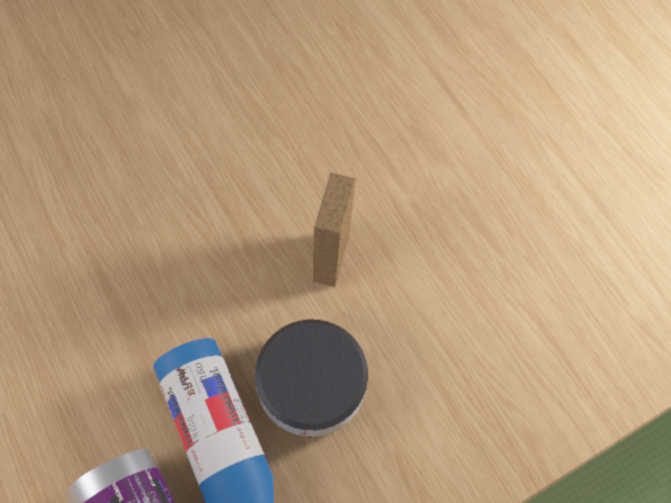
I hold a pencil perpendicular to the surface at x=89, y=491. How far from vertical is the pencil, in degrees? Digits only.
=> 23
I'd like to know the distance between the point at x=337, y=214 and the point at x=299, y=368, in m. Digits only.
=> 0.12
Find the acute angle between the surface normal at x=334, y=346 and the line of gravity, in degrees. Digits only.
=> 0
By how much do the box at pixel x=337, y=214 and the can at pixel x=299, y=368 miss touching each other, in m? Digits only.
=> 0.04
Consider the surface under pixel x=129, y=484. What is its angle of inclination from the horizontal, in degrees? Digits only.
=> 25
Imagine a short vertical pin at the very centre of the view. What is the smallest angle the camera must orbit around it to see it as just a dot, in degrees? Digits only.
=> 23
